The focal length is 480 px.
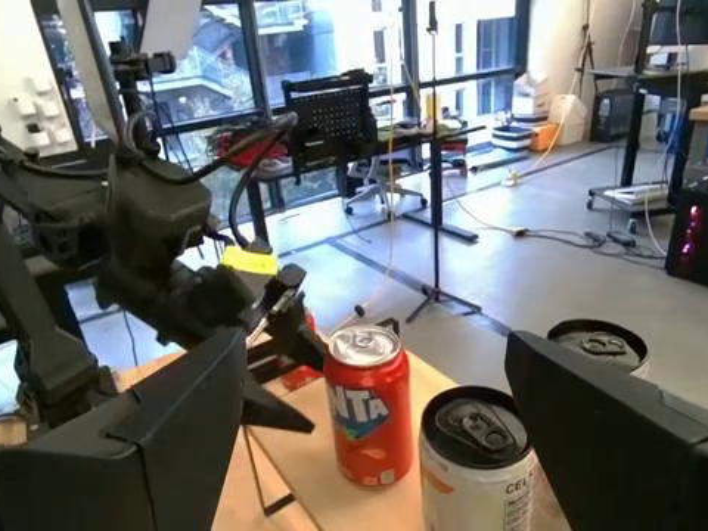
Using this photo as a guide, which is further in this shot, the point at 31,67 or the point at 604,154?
the point at 604,154

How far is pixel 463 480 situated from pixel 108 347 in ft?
8.761

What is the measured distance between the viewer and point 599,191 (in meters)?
3.582

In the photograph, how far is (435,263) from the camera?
2.776m

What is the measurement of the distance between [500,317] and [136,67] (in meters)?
1.968

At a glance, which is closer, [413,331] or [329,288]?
[413,331]

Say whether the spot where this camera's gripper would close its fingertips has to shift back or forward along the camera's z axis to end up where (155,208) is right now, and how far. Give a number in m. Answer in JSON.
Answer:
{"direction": "forward", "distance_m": 0.208}

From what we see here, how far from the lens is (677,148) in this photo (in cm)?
292.2

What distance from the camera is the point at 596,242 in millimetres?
3170

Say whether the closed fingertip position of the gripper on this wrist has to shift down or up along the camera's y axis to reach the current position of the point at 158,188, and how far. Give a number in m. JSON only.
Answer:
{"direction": "up", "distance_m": 0.073}

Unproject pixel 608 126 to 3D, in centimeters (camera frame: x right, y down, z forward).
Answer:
(287.9, -158.1, 543.1)

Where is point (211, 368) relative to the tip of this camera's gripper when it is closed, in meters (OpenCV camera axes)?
(-0.033, -0.001, -0.028)

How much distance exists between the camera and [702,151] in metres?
2.718

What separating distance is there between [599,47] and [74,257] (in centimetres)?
640.1

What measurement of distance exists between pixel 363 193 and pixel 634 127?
2073mm

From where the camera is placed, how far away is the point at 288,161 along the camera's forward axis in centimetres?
245.8

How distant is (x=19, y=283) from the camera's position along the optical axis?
54.7 centimetres

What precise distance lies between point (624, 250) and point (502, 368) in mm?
1511

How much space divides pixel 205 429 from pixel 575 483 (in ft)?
0.208

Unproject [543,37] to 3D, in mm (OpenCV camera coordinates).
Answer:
(2078, -2505, 5246)

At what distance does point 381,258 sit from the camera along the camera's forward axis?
3.215 metres

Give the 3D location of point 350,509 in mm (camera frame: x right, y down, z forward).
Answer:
(-3, 191, 373)

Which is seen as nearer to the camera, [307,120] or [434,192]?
[307,120]

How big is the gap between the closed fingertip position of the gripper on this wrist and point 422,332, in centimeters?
234.2

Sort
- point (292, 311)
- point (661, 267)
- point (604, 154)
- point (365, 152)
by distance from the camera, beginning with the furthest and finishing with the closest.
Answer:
point (604, 154) → point (661, 267) → point (365, 152) → point (292, 311)

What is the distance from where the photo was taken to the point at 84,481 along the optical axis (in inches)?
1.86

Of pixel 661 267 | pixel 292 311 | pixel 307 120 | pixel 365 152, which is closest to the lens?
pixel 292 311
